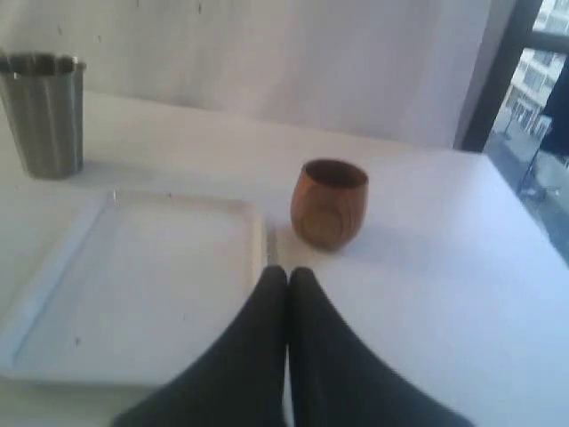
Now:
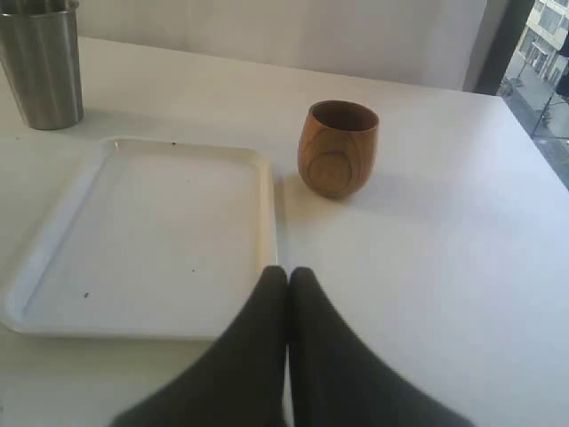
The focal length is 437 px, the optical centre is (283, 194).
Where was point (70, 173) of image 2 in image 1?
[67, 224]
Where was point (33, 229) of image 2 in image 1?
[27, 279]
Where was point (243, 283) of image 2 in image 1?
hidden
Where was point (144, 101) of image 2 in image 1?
[143, 153]
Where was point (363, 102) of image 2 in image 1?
[354, 160]
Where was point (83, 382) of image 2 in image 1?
out of view
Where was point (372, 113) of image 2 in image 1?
[363, 172]
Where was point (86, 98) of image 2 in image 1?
[87, 149]
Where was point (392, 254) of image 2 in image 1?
[383, 308]
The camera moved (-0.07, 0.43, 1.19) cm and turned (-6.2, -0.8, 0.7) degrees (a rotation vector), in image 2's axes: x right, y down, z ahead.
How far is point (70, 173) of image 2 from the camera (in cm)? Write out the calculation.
In image 1: (67, 224)
Lens distortion: small
Corrected for the turn = (67, 224) rotated by (6.2, 0.8, -0.7) degrees = (75, 179)
Shift in y = 179 - 173 = 6 px, too small to triangulate
Estimated depth ≈ 42.1 cm
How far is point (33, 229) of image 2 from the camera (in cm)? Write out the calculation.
In image 1: (27, 279)
Lens distortion: small
Corrected for the turn = (27, 279) rotated by (6.2, 0.8, -0.7) degrees = (40, 233)
Shift in x = 40 - 33 = 7 px, too small to triangulate
Estimated depth ≈ 35.5 cm
